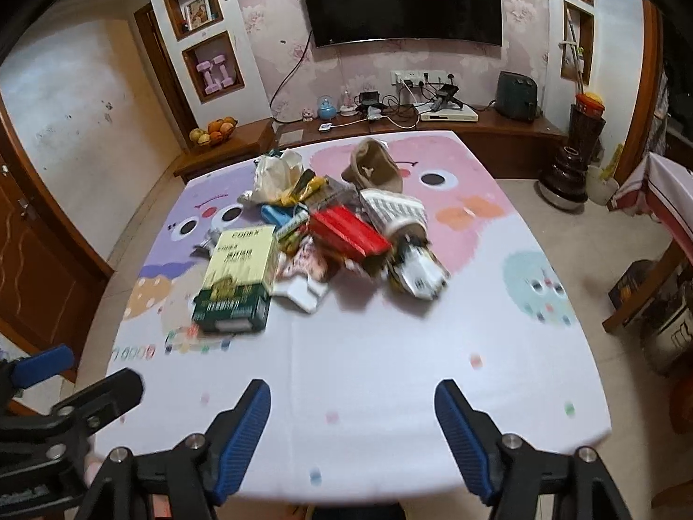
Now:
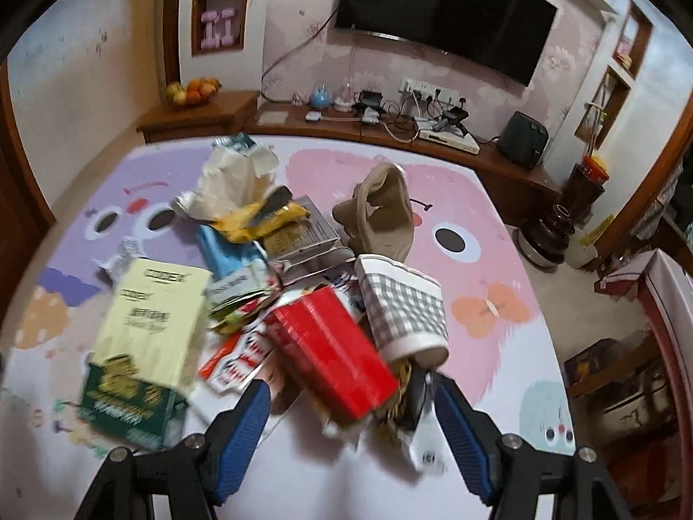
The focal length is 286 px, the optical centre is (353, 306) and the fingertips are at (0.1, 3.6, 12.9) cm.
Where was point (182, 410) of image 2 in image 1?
[267, 299]
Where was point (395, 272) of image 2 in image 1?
[385, 196]
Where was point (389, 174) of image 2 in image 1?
[371, 145]
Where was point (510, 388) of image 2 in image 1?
[491, 256]
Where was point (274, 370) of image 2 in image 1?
[320, 259]
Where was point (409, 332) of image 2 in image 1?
[393, 219]
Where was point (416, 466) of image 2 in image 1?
[413, 291]
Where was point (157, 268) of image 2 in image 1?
[239, 232]
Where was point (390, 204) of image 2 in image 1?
[380, 164]
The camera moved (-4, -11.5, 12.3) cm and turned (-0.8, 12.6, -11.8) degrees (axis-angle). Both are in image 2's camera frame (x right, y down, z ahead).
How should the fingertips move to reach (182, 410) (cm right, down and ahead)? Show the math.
Match in image 1: (267, 299)
Lens distortion: too large to triangulate
Depth by eye ≈ 16.8 cm
Right of the camera ≈ -12.2 cm
Down from the camera ≈ 7.4 cm
Offset = (right, down, depth) − fingertips = (-12.2, 7.4, 16.8) − (0.1, 3.6, 12.9) = (-12.3, 3.8, 3.9) cm
Between the fingers? no
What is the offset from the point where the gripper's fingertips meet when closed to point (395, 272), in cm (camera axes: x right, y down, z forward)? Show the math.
Match in image 1: (385, 196)
Lens distortion: too large to triangulate
Depth by eye ≈ 22.9 cm
Right of the camera ≈ 3.5 cm
Down from the camera ≈ -2.8 cm
Offset = (right, down, depth) − fingertips = (3.5, -2.8, 22.9) − (0.1, 3.6, 12.9) = (3.4, -6.4, 10.0) cm
Between the fingers? no
